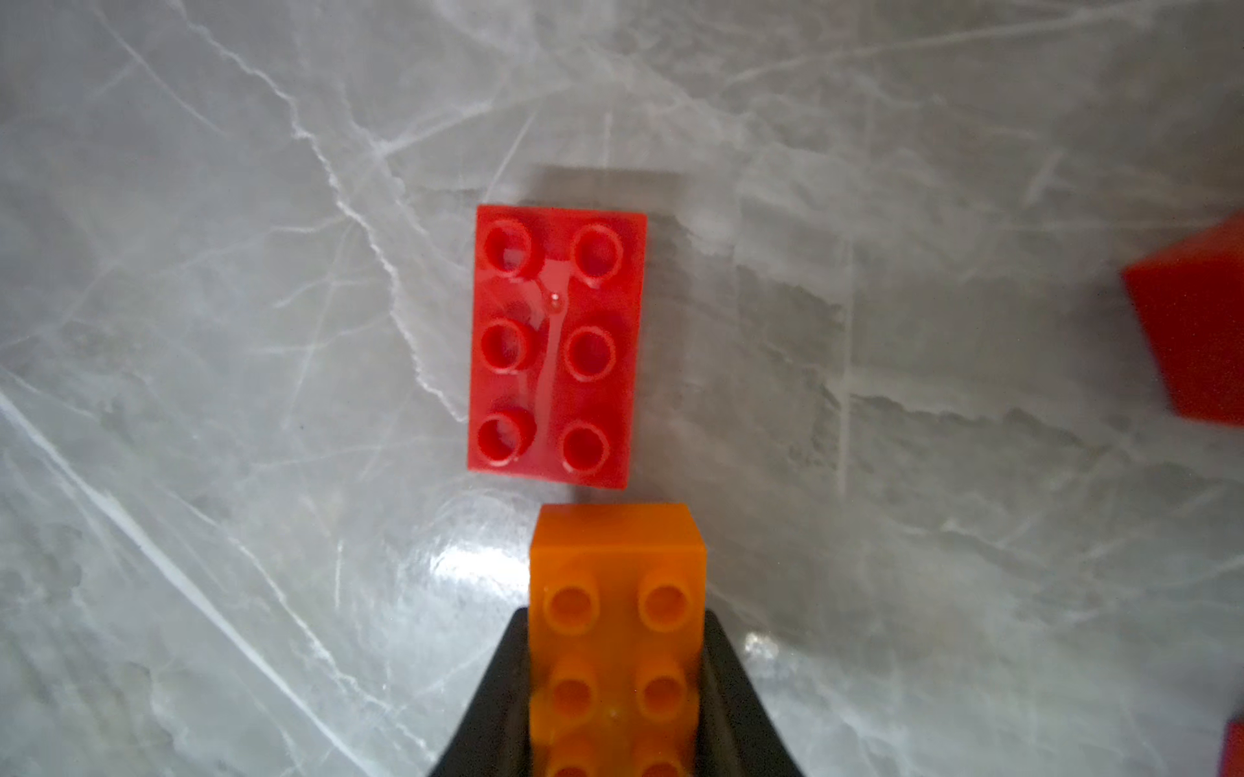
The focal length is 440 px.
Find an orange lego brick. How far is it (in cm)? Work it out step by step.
Position in the image: (619, 559)
Opposite edges: (529, 640), (702, 640)
Apparent size = 702 - 529 = 173 px
Real size ≈ 3.2 cm
Depth = focal length * real size / apparent size = 440 * 3.2 / 173 = 8.1 cm
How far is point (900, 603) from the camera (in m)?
0.099
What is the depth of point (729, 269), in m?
0.095
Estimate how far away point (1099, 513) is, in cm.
9.2
